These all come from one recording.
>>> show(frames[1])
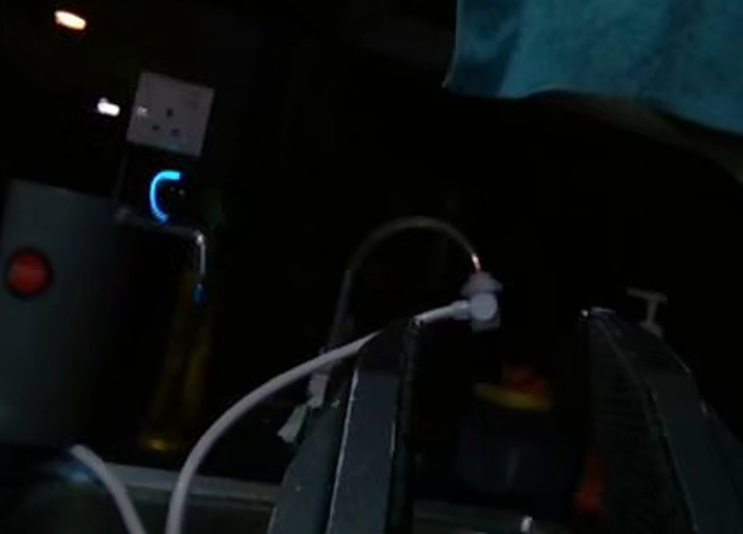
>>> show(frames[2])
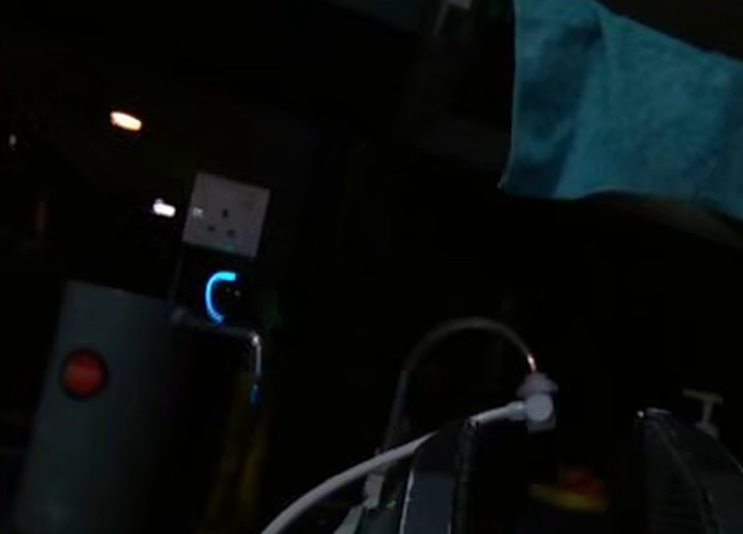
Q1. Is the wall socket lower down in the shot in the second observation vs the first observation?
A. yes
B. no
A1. A. yes

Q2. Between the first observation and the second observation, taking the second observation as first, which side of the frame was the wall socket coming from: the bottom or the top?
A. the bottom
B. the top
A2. A. the bottom

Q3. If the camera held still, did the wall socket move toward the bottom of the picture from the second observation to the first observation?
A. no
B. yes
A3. A. no

